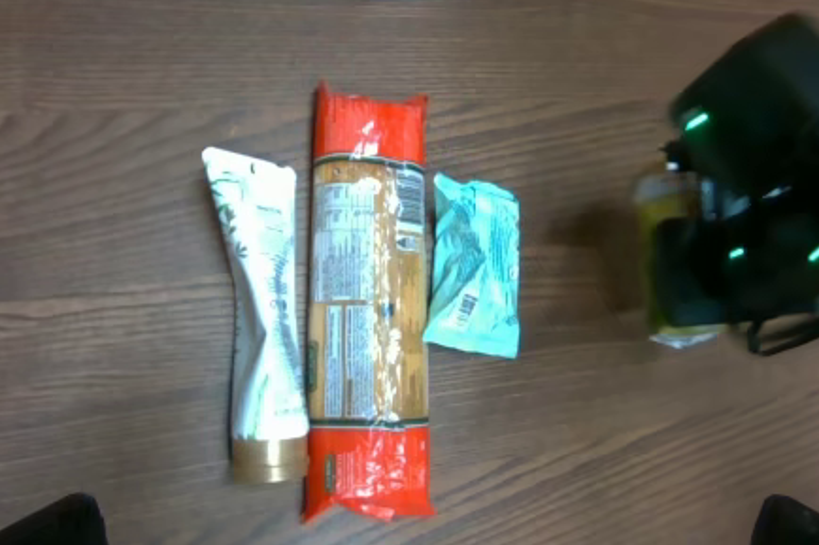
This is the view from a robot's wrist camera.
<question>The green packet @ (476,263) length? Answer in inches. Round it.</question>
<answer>approx. 5 in</answer>
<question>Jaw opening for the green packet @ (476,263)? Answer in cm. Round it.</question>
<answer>approx. 6 cm</answer>
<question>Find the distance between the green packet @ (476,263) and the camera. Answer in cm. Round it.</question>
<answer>approx. 44 cm</answer>
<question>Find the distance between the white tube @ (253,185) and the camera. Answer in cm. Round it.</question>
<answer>approx. 40 cm</answer>
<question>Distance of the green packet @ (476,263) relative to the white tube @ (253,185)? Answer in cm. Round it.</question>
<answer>approx. 16 cm</answer>
